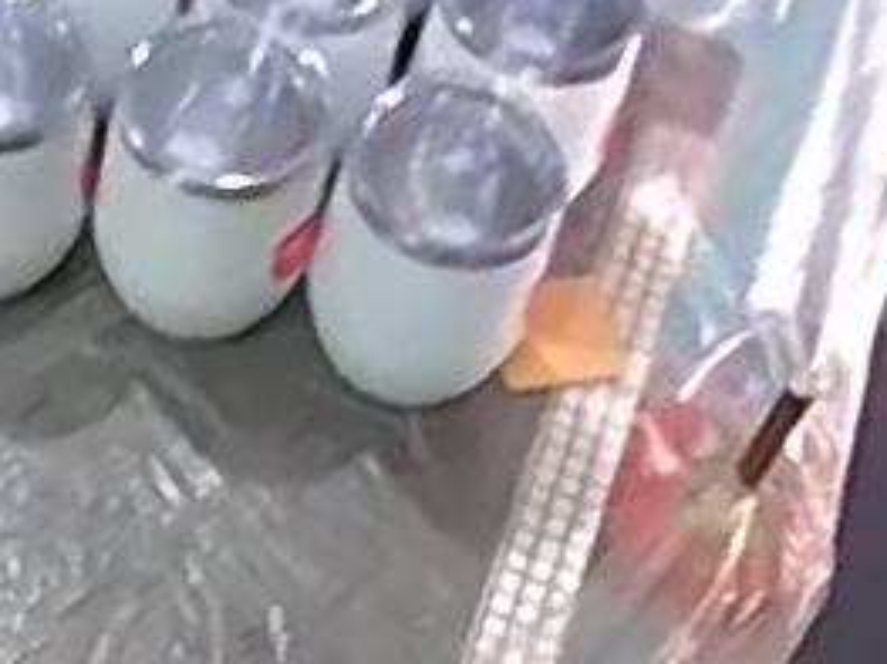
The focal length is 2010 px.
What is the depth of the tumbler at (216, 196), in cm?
75.7
